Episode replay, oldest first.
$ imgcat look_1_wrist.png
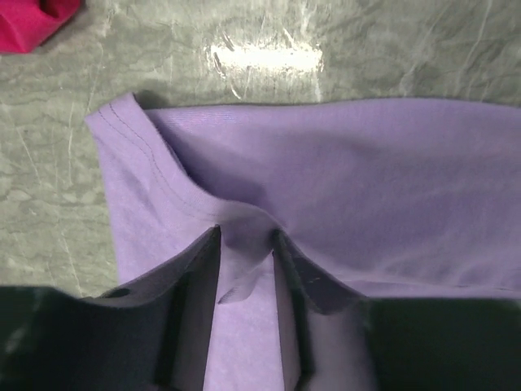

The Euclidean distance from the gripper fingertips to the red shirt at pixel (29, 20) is 13.1 cm.
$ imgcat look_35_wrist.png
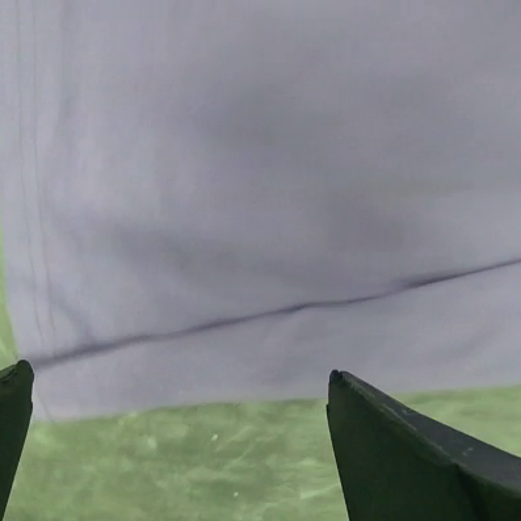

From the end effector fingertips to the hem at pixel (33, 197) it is 11.8 cm.
